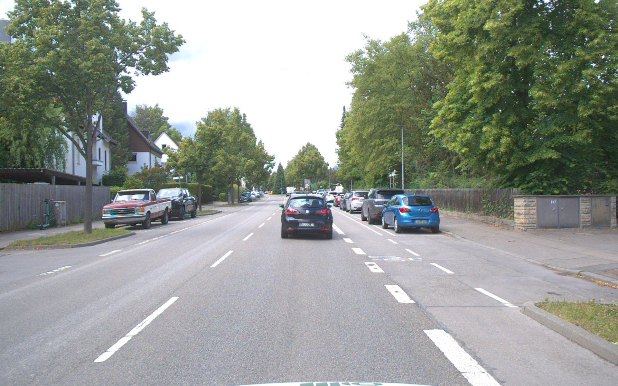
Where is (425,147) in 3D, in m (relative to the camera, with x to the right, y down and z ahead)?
(8.49, -3.08, 39.79)

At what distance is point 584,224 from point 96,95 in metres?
18.3

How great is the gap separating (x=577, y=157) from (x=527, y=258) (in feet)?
28.4

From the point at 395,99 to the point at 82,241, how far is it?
31.1 m

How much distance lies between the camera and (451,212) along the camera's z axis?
27.8 m

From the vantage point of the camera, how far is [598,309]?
6.43 m

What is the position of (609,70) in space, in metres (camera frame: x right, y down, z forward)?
(10.45, -4.02, 18.38)

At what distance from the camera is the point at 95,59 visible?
1797 cm

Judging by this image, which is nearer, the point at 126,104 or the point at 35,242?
the point at 35,242

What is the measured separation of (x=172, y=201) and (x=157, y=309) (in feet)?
74.6

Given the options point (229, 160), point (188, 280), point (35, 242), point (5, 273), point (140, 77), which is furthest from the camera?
point (229, 160)

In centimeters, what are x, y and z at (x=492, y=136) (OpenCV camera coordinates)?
(668, -192, 1946)

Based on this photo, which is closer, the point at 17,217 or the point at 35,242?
the point at 35,242

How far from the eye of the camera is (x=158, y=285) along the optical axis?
8710mm

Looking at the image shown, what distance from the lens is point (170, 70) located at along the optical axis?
20402 millimetres

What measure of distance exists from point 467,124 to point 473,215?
5175 mm

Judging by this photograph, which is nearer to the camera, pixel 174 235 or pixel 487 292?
pixel 487 292

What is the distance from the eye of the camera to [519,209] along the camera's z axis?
62.1 ft

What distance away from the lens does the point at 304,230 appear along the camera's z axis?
1624 centimetres

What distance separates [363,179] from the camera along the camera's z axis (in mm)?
69031

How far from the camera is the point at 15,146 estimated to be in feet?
89.8

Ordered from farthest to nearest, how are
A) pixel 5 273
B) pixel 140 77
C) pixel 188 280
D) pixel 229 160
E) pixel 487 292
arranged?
pixel 229 160 > pixel 140 77 > pixel 5 273 > pixel 188 280 > pixel 487 292

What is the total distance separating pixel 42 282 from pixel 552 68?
16.7 m
